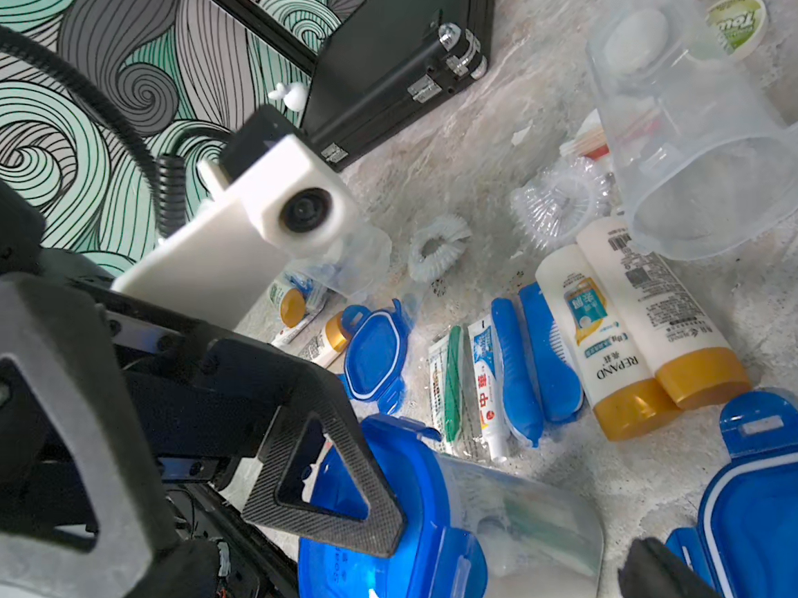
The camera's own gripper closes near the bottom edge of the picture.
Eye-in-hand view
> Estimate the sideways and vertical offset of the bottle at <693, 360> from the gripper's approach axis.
0.142 m to the right, 0.042 m down
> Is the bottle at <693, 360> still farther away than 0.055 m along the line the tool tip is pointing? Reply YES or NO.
YES
